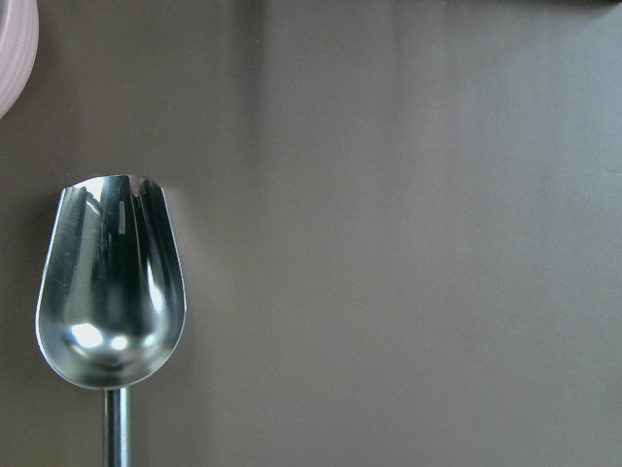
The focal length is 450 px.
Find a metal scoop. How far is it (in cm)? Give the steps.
Pixel: (111, 291)
Opposite edges: (37, 306), (181, 333)
Span in pixels = √((181 - 37)² + (333 - 306)²) = 147 px
Actual span ≈ 9.8 cm
Distance = focal length × actual span / span in pixels = 450 × 9.8 / 147 = 30.0 cm
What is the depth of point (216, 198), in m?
0.350
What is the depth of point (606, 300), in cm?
38.5
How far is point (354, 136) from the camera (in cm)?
35.9
